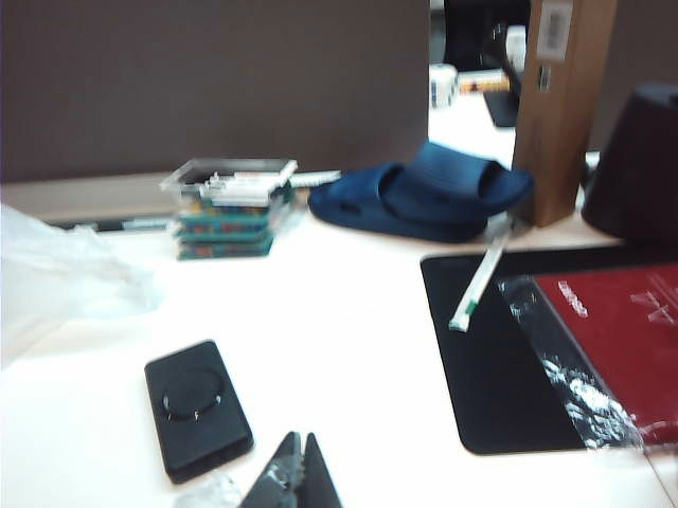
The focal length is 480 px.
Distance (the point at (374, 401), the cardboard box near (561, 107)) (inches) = 16.1
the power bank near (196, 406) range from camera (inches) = 16.4
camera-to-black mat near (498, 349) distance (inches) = 18.3
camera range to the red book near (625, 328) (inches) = 18.5
